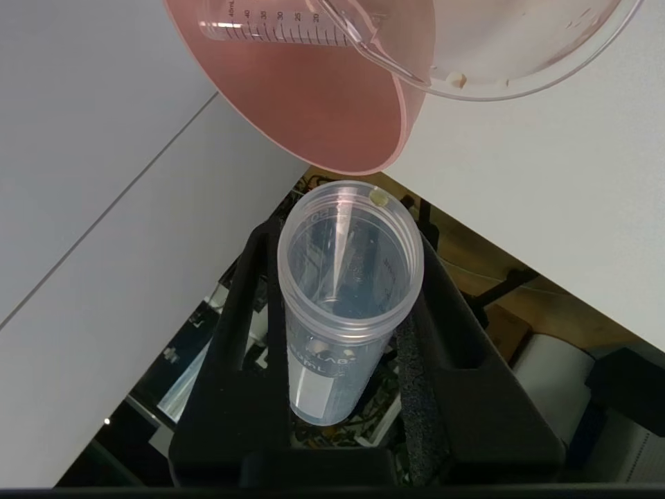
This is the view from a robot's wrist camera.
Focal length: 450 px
Pixel [576, 397] — depth? 72.8 in
Is it more than 180 in from the camera to pixel [540, 337]? No
Please report the distance between the lens and pixel [521, 232]. 13.9 in
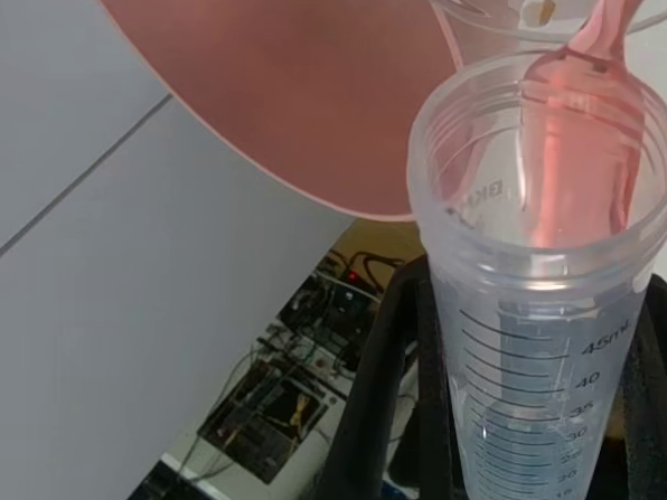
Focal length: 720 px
Pixel [202, 434] — depth? 101.3 in
Is it more than 7 in from the camera to pixel [322, 96]? Yes
Please report the distance between the lens and pixel [249, 465]. 97.7 in
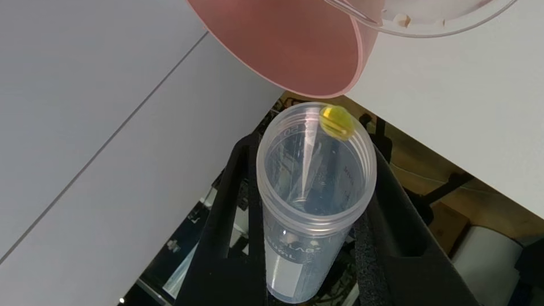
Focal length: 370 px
Pixel [482, 63] — depth? 9.8 in
Is it more than 9 in from the camera to pixel [181, 46]? Yes
Please report the distance between the lens and pixel [356, 92]. 15.0 in
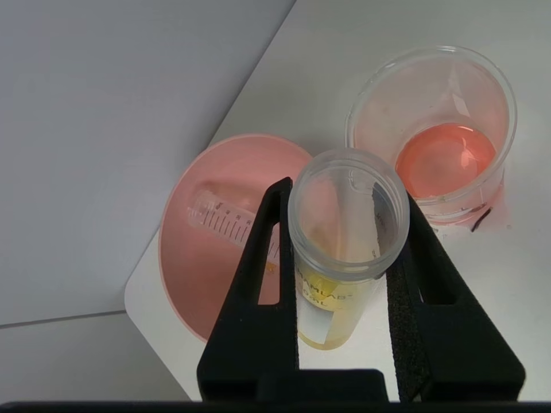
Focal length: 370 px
The pink bowl at [203, 275] — depth? 12.1 in
Is it more than 30 in from the camera to pixel [107, 367]? No
Please report the distance between the lens and pixel [250, 360]. 2.7 in
